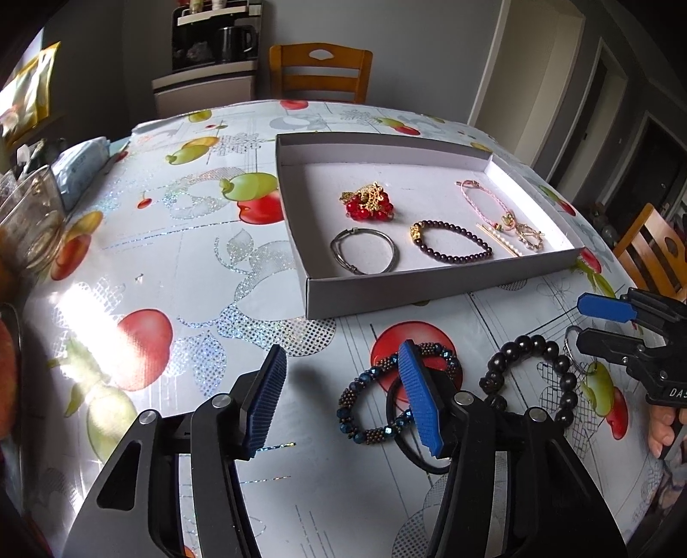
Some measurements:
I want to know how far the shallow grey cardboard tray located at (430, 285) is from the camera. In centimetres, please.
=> 14.9 cm
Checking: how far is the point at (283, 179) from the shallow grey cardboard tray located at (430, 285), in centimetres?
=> 17.0 cm
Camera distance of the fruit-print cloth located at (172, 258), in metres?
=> 0.166 m
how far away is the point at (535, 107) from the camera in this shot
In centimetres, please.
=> 142.6 cm
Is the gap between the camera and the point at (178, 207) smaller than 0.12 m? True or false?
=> false
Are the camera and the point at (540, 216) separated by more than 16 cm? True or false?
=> true
